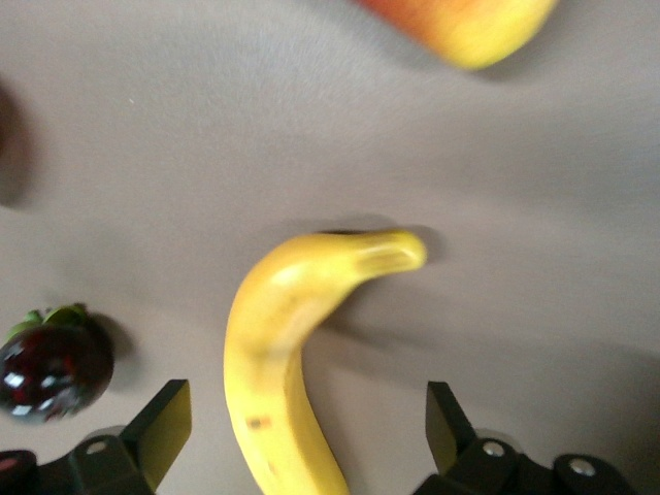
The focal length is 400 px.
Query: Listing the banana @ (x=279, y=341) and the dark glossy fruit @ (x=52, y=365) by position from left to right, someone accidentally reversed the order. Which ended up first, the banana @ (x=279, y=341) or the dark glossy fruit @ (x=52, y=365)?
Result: the banana
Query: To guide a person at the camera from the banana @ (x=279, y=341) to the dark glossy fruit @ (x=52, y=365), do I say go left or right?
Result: left
